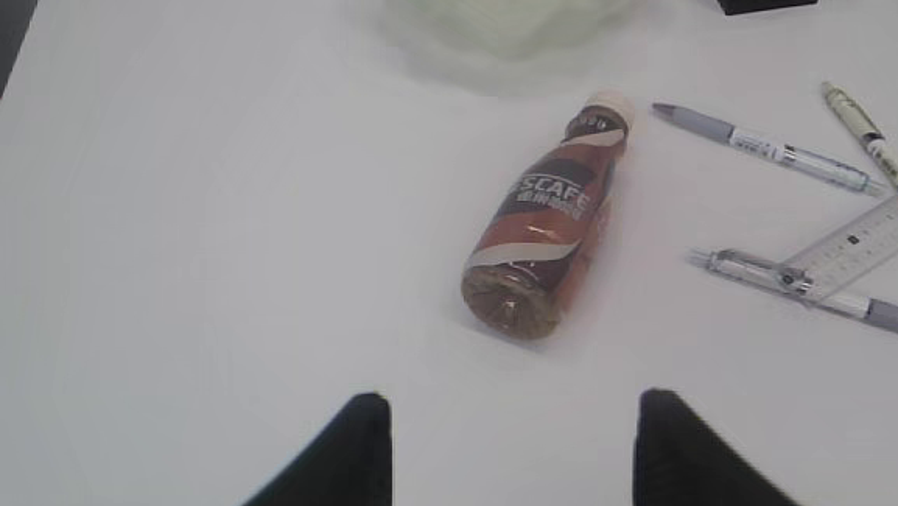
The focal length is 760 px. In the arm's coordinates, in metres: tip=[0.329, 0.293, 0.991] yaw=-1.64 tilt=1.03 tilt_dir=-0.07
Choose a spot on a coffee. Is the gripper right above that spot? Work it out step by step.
Coffee: pixel (545, 224)
Where the gripper would land: below the picture
Error right in the picture ~ 0.020 m
Error up in the picture ~ 0.196 m
Picture right, in the arm's axes = (cos(yaw), sin(yaw)) = (cos(-1.64), sin(-1.64)) = (-0.069, -0.998)
Picture up, in the arm's axes = (-sin(yaw), cos(yaw)) = (0.998, -0.069)
Move = error right * picture right + error up * picture up = 0.020 * (-0.069, -0.998) + 0.196 * (0.998, -0.069) = (0.194, -0.033) m
Target = tip + move = (0.329, 0.293) + (0.194, -0.033) = (0.523, 0.260) m
Length of the move = sqrt(0.194**2 + (-0.033)**2) = 0.197 m
Lined up (within 0.02 m)? 0.197 >= 0.02, so no
